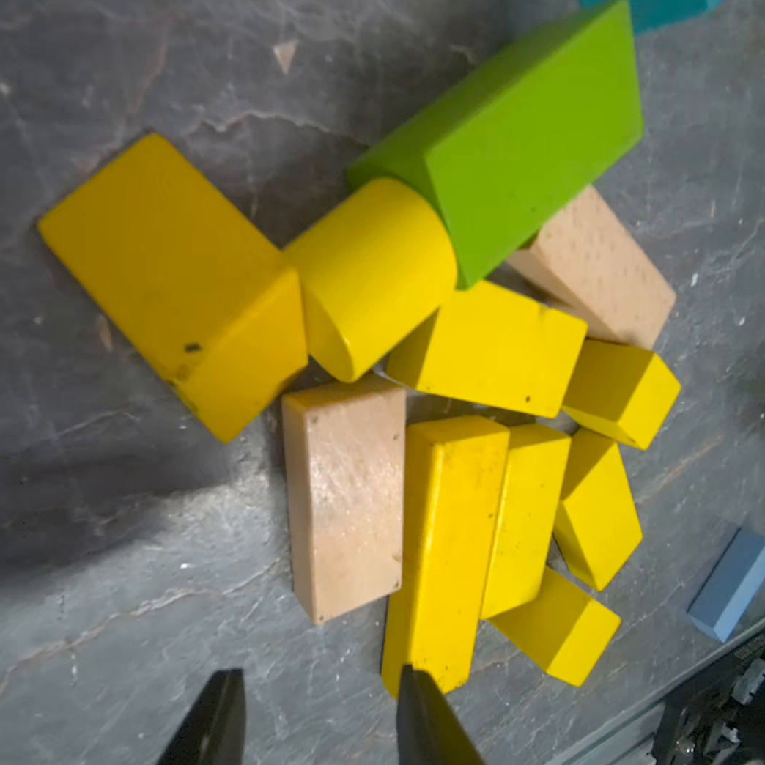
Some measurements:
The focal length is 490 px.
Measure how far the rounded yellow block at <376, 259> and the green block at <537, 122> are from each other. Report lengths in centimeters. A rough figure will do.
4 cm
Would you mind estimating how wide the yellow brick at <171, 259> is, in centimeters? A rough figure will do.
3 cm
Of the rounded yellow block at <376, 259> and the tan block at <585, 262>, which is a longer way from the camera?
the tan block
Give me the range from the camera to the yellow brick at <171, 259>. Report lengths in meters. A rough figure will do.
0.09 m
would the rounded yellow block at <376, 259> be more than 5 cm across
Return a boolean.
false
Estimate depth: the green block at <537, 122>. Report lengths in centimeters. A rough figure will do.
10 cm
